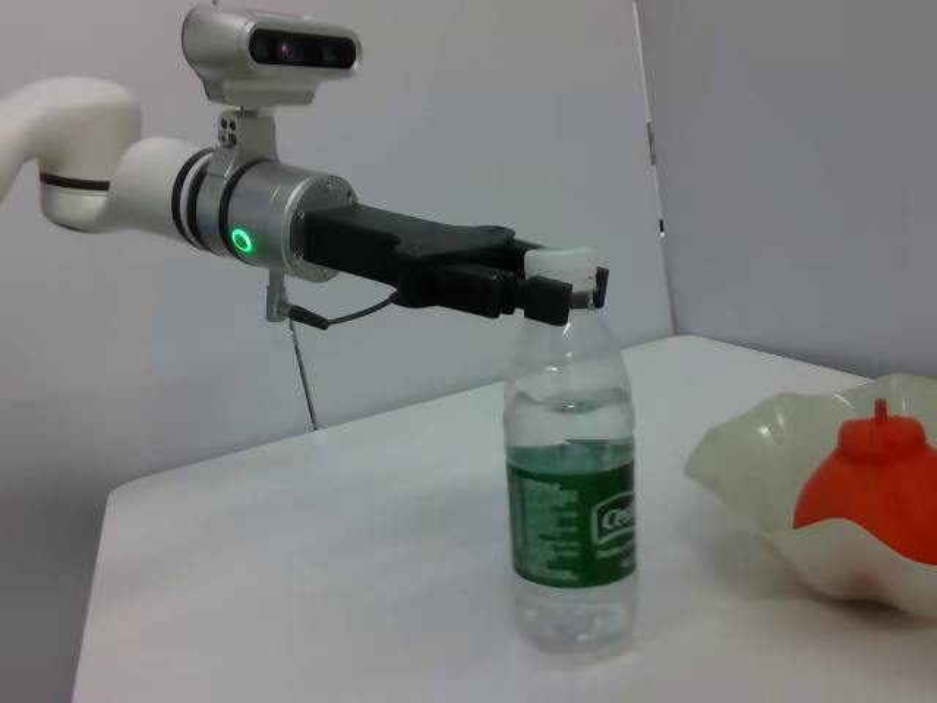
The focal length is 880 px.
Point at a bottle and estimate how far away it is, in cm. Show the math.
Pixel: (567, 388)
Edges: (565, 251), (573, 652)
Apparent size = √((573 - 565)² + (652 - 251)²) = 401 px
True size ≈ 18.4 cm
Distance = focal length · true size / apparent size = 880 · 18.4 / 401 = 40.4 cm
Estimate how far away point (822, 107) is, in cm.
71.3
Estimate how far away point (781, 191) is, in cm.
77.6
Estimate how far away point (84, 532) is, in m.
0.812
